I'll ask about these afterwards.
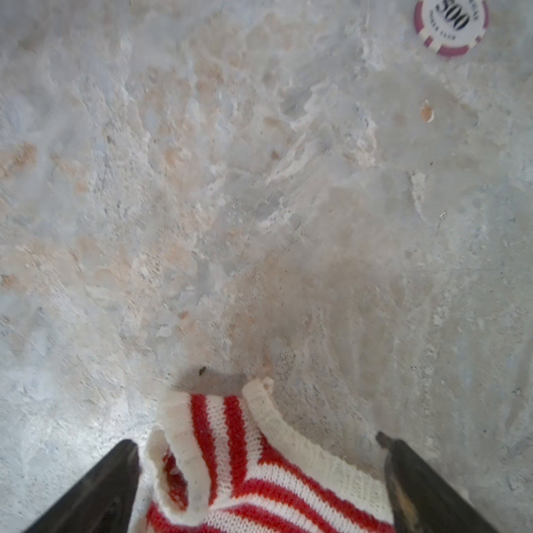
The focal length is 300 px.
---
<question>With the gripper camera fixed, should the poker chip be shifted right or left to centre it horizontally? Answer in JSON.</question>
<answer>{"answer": "left"}</answer>
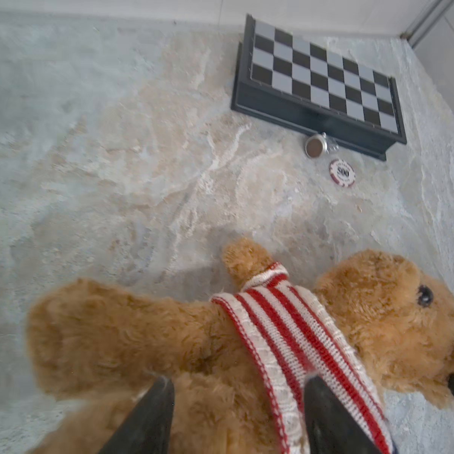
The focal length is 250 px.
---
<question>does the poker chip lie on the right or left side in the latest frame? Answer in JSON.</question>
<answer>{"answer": "right"}</answer>
